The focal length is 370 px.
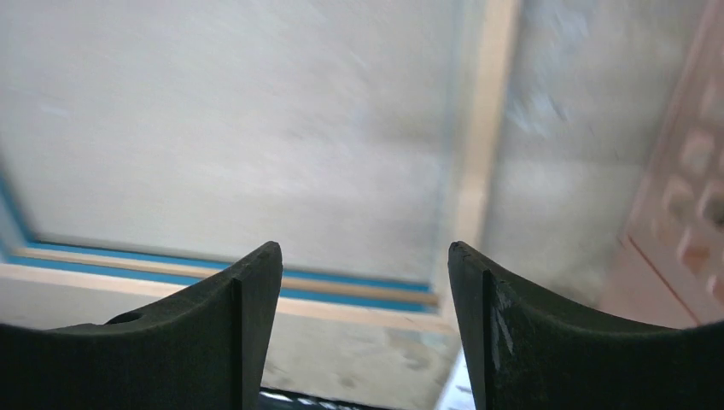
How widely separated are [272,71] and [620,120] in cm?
16.9

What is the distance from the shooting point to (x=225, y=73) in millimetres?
193

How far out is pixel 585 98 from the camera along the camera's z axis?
16.7 centimetres

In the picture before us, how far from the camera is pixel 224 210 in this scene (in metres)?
0.236

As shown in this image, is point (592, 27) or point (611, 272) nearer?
point (592, 27)

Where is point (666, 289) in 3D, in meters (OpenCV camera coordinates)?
(0.126, 0.033, 0.156)

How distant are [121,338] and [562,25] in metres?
0.184

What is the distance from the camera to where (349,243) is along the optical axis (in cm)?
22.9

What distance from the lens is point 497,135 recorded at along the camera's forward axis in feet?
0.598

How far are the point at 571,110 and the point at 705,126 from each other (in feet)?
0.159

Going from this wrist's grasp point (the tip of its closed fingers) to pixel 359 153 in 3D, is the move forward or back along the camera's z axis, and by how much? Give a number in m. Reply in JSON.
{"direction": "forward", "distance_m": 0.051}

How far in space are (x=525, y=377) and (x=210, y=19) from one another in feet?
0.659

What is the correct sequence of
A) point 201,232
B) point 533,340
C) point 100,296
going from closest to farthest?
point 533,340 → point 201,232 → point 100,296

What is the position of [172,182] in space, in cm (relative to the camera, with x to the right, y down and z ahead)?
(-12.5, -1.8, 23.3)

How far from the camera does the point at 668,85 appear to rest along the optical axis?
0.159 m

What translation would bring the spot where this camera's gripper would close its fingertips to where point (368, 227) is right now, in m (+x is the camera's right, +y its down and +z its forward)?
(0.001, -0.005, 0.072)

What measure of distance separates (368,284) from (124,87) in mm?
185

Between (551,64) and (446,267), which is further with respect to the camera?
(446,267)

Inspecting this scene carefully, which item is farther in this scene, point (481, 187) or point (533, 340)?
point (481, 187)

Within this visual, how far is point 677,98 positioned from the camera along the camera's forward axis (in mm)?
157

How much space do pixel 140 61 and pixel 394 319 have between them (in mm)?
204

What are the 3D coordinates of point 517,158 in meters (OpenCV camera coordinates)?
(0.075, -0.026, 0.186)

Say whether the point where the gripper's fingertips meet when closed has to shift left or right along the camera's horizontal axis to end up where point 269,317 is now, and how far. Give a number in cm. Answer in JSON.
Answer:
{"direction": "left", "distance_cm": 3.3}

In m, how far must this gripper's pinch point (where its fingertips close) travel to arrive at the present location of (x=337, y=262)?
0.092

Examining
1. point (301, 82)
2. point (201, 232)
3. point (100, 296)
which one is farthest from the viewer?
point (100, 296)

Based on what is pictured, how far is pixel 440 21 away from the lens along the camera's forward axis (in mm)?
164

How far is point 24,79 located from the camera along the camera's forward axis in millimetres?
217
